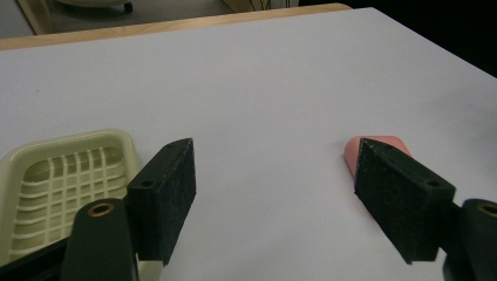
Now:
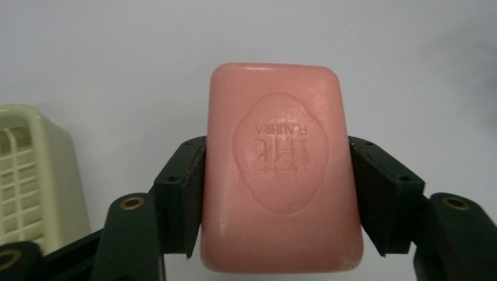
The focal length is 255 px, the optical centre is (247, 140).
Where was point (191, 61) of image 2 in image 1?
[236, 108]
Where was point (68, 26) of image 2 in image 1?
[139, 78]
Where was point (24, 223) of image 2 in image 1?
hidden
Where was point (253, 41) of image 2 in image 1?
[284, 95]
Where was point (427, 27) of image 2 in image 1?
[424, 91]
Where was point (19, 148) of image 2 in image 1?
[108, 163]
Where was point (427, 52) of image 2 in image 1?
[427, 110]
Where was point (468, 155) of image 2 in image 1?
[475, 193]
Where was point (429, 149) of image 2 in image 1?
hidden
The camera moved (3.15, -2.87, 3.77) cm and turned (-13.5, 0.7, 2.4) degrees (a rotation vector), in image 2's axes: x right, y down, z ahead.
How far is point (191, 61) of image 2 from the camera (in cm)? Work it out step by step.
Match in image 1: (236, 108)
Lens distortion: small
Corrected for the turn = (236, 108) rotated by (13.5, -0.7, -2.4) degrees = (229, 44)
Disparity in x = 229 − 191 = 38 px
Pixels from centre = 229 − 247 = -18 px
Depth = (focal length × move right − pixels from centre × move ahead) ÷ disparity = (255 × 3.15 − (-18) × 3.77) ÷ 38 = (803.25 − (-67.86)) ÷ 38 = 871.11 ÷ 38 = 22.9 cm
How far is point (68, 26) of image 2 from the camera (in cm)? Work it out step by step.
Match in image 1: (139, 78)
Lens distortion: small
Corrected for the turn = (139, 78) rotated by (13.5, -0.7, -2.4) degrees = (121, 14)
Disparity in x = 121 − 68 = 53 px
Pixels from centre = 121 − 247 = -126 px
Depth = (focal length × move right − pixels from centre × move ahead) ÷ disparity = (255 × 3.15 − (-126) × 3.77) ÷ 53 = (803.25 − (-475.02)) ÷ 53 = 1278.27 ÷ 53 = 24.1 cm
